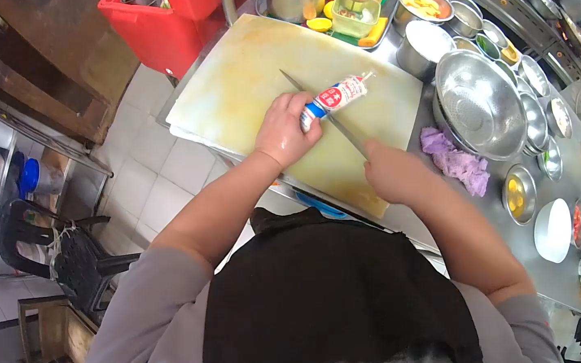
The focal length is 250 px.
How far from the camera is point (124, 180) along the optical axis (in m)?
1.285

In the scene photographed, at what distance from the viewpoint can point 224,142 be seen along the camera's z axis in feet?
1.598

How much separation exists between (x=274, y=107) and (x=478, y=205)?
1.769 feet

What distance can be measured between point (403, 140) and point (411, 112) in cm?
7.4

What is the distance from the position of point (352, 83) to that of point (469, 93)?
302mm

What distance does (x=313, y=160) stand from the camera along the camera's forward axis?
0.461m

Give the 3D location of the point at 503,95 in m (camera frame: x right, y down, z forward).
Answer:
(0.510, -0.211, 0.415)

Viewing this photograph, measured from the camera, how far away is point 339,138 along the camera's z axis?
450 millimetres

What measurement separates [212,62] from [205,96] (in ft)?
0.301

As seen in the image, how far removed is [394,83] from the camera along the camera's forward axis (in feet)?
1.578

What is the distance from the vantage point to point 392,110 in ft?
1.549

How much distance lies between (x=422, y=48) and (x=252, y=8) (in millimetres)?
449

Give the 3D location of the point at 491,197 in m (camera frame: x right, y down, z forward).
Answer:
(0.517, 0.042, 0.492)

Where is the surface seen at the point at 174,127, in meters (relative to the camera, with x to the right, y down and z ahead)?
(-0.252, -0.115, 0.491)

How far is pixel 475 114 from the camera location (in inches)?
17.86

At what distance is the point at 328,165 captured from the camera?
459mm

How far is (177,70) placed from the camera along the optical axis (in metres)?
0.864
